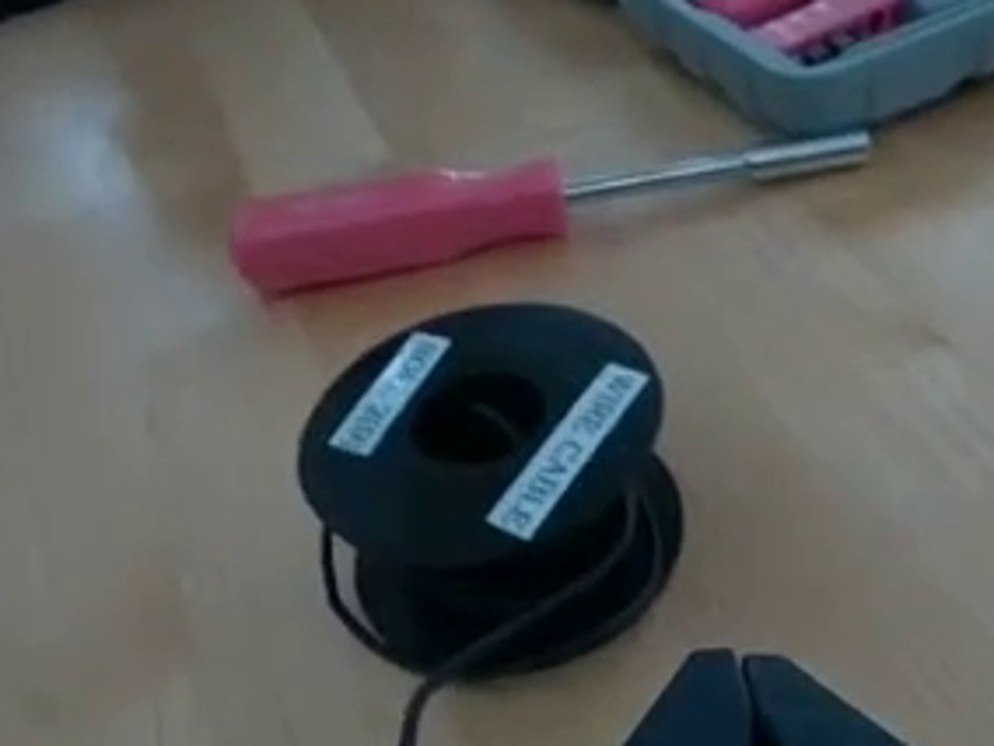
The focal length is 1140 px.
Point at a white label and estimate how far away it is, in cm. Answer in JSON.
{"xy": [540, 485], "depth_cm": 19.5}
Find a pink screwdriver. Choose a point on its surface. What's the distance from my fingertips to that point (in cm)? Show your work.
Where the fingertips would meet: at (737, 703), depth ~ 10.9 cm
Pink screwdriver: at (337, 236), depth ~ 29.5 cm
Ahead = object depth - fingertip depth = 29.5 - 10.9 = 18.6 cm
Right of the fingertips ~ -8.6 cm
Down from the fingertips ~ -9.0 cm
Total distance = sqrt(ahead**2 + right**2 + down**2) = sqrt(18.6**2 + (-8.6)**2 + (-9.0)**2) = 22.4 cm
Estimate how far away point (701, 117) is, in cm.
33.7
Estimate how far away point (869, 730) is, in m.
0.087
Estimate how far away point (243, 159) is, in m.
0.363
